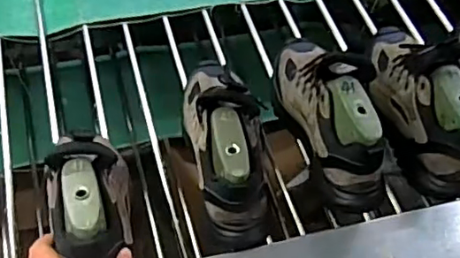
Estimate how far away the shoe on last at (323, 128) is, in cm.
80.4
